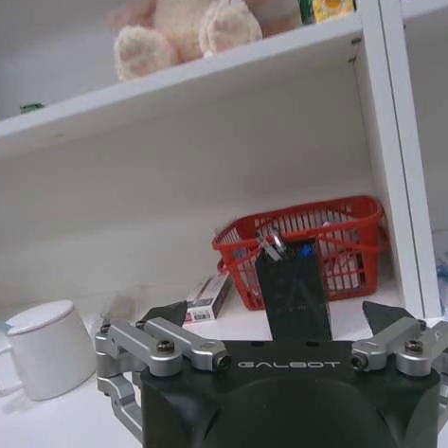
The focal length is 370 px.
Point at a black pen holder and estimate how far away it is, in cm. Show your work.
Location: (292, 282)
Opposite edges: (264, 299), (323, 288)
Size in pixels = sqrt((323 - 264)^2 + (299 - 288)^2) = 60 px
Real size ≈ 6.8 cm
Distance = focal length * real size / size in pixels = 370 * 6.8 / 60 = 41.9 cm
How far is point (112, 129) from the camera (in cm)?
70.2
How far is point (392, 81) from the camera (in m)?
0.366
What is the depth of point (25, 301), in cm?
86.6
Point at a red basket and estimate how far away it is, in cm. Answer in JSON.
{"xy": [324, 241], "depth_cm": 47.7}
